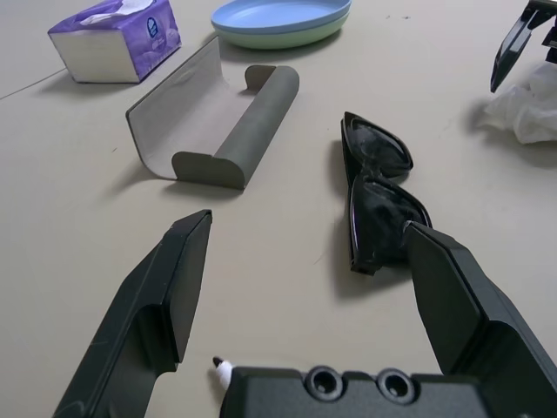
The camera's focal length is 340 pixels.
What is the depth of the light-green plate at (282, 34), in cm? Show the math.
Real size ≈ 14.0 cm
Opposite edges: (227, 40), (339, 28)
Size in the image = √((339 - 227)² + (40 - 28)²) = 113 px
Depth = focal length · real size / size in the image = 340 · 14.0 / 113 = 42.1 cm
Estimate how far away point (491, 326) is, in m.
0.077
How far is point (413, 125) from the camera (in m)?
0.281
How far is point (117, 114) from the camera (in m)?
0.345
